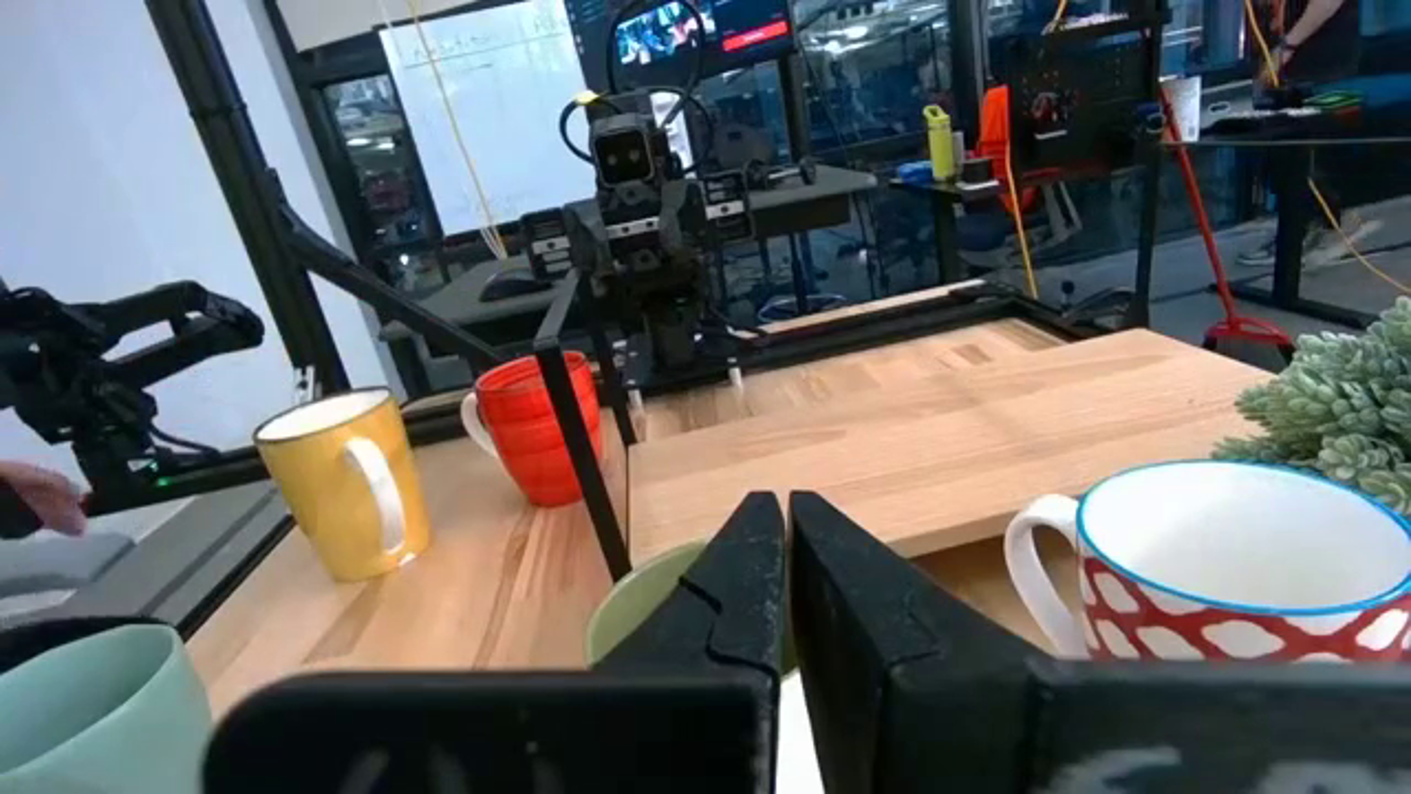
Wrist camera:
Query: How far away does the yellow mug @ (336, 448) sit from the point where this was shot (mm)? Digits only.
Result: 465
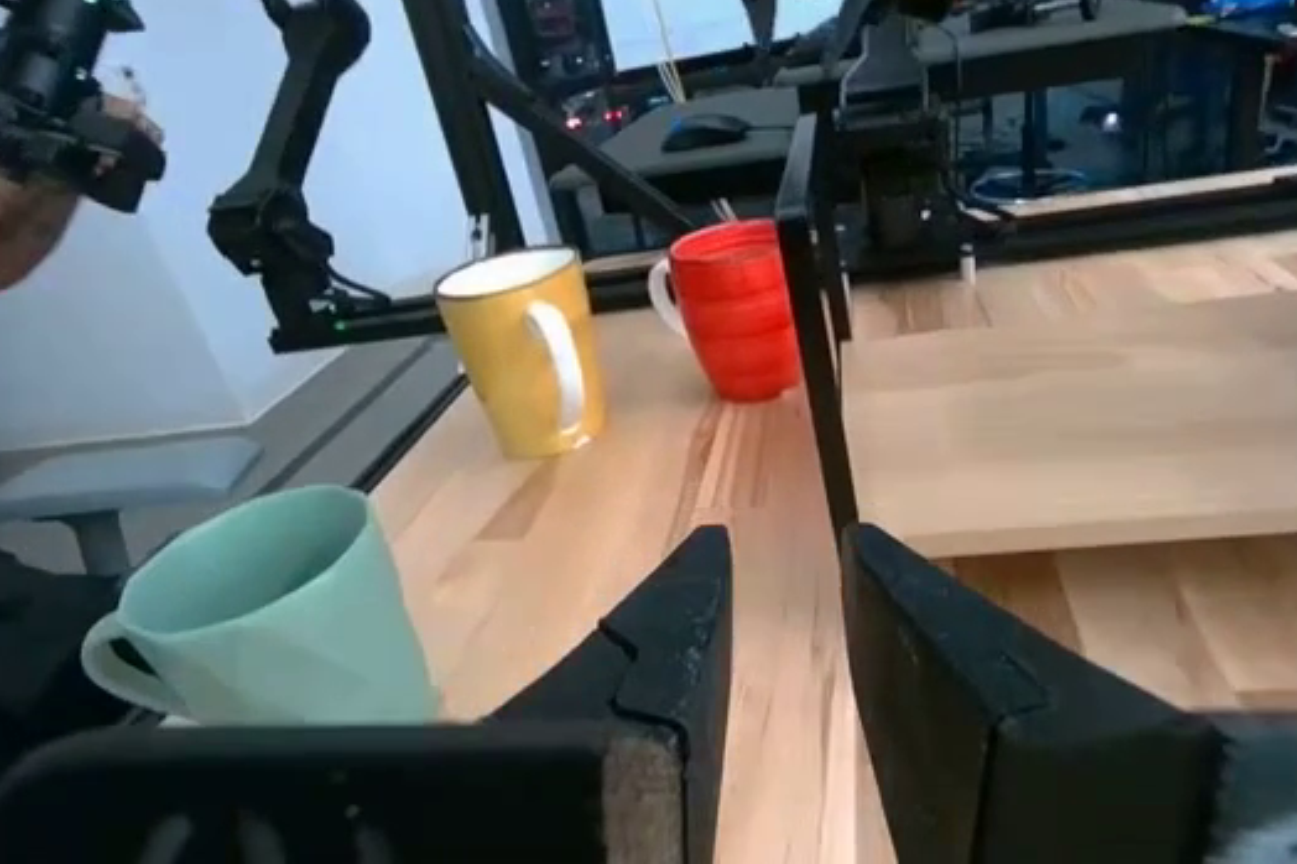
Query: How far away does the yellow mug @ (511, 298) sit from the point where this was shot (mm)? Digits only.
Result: 464
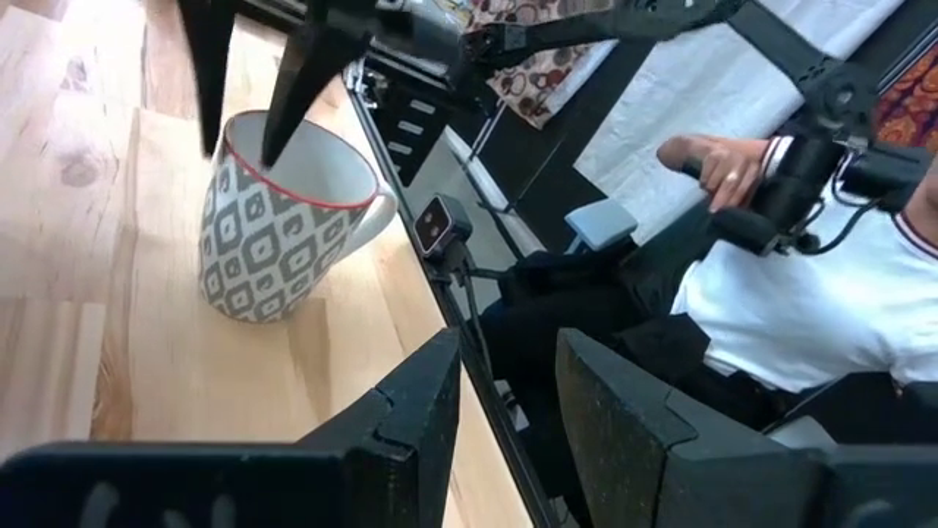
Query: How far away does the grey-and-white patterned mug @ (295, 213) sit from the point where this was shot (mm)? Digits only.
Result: 234
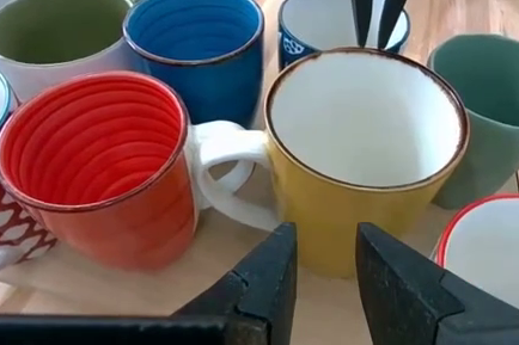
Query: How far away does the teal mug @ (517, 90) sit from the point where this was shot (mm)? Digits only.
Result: 262
